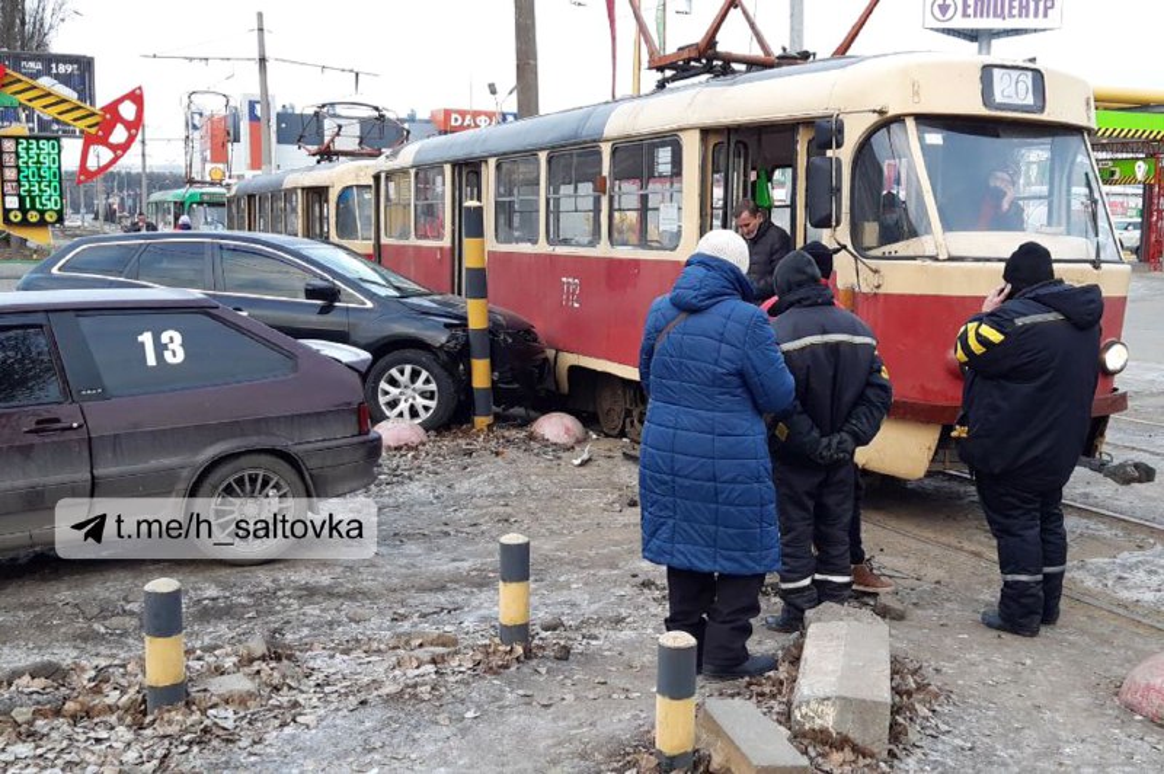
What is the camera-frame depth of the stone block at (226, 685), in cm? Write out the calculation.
Edge pixels: (202, 688), (254, 680)
Real size across the view ≈ 20.7 cm
Apparent size = √((254 - 202)² + (688 - 680)²) = 53 px
Focal length ≈ 1230 px
Depth = focal length · real size / apparent size = 1230 · 20.7 / 53 = 480.4 cm
